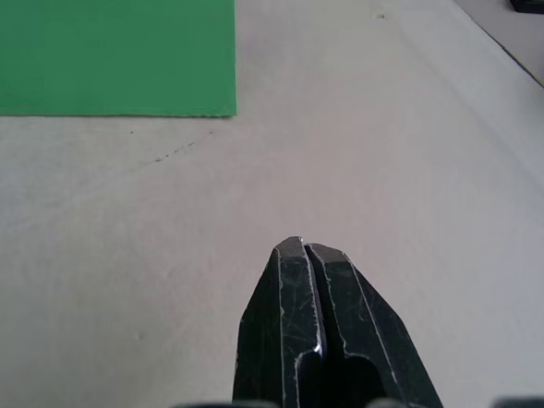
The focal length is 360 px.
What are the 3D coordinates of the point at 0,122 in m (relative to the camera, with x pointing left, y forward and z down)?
(0.115, 0.155, -0.035)

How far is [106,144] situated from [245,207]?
66mm

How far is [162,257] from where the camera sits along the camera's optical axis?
5.44 inches

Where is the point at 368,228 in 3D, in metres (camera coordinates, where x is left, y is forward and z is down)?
(-0.042, 0.156, 0.011)

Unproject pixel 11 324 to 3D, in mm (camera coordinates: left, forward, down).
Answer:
(86, 120, 40)

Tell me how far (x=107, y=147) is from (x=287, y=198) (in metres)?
0.081

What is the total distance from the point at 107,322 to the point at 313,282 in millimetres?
86

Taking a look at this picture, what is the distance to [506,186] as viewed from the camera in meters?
0.177

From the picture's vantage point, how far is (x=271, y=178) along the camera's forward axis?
0.163m

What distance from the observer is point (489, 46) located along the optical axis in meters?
0.235

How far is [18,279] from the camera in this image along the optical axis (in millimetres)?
127

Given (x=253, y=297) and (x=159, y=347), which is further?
(x=159, y=347)

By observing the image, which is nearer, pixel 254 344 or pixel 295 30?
pixel 254 344

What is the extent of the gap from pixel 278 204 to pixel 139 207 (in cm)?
5.8

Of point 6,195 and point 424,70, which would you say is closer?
point 6,195

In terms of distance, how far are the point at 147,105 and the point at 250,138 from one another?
0.049m

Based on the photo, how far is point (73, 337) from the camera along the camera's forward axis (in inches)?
4.72

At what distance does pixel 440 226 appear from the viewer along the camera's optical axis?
0.161m

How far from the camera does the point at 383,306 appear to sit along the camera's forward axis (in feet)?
0.220

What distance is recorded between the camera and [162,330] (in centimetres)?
12.4

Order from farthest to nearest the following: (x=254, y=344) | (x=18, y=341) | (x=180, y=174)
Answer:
(x=180, y=174) > (x=18, y=341) > (x=254, y=344)

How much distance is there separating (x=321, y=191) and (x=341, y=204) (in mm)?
10

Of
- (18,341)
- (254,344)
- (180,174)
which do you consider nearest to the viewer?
(254,344)
